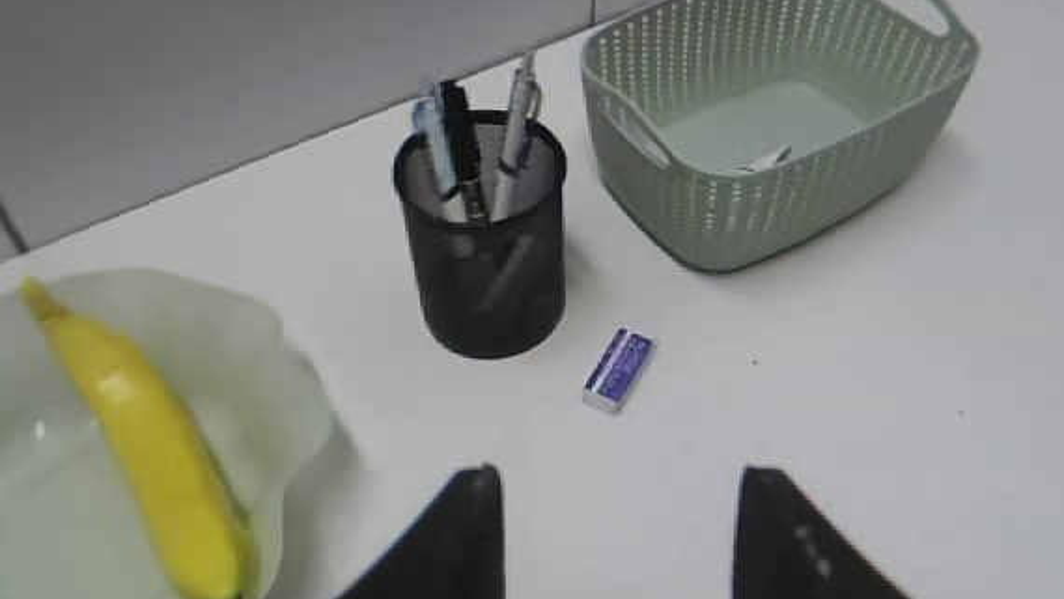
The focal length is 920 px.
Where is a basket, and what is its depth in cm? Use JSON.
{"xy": [773, 60], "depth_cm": 61.3}
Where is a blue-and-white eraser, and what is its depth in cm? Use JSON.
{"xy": [616, 376], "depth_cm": 45.6}
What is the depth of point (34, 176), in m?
0.505
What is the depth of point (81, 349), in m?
0.421
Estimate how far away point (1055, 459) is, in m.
0.440
